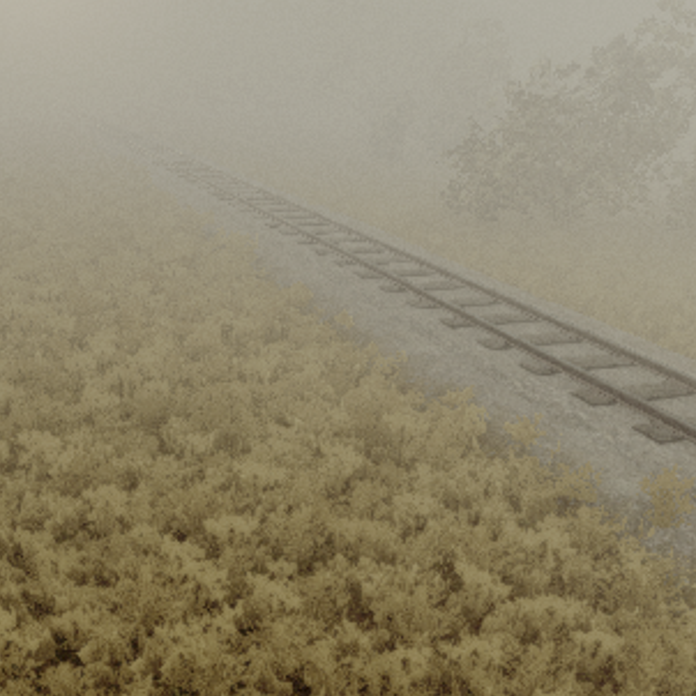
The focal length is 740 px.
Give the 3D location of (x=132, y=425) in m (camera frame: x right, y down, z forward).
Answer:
(-3.16, 1.13, 10.32)

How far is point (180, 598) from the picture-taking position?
7.07 meters

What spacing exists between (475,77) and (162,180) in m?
19.9

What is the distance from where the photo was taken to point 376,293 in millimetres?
16838

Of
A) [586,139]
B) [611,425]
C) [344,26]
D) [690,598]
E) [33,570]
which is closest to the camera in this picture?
[33,570]

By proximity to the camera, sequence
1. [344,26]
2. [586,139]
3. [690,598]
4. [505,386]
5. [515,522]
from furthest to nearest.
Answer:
[344,26], [586,139], [505,386], [515,522], [690,598]

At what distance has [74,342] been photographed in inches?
538

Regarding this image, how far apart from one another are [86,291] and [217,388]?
6.51m

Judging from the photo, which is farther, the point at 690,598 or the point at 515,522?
the point at 515,522

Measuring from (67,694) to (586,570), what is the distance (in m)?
5.59

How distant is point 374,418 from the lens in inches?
420

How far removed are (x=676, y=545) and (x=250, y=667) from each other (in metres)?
5.15

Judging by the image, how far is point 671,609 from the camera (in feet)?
25.7

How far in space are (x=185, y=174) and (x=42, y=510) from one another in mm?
26311

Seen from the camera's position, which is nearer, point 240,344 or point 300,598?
point 300,598

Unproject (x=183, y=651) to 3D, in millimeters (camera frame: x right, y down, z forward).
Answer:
(-1419, 2603, 6034)

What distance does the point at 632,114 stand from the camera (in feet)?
83.9

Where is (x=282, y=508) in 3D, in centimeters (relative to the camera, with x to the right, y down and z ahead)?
(-83, 195, 882)

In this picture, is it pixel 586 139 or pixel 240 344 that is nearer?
pixel 240 344

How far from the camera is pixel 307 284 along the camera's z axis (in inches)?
701

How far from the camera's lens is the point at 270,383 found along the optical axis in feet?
41.8
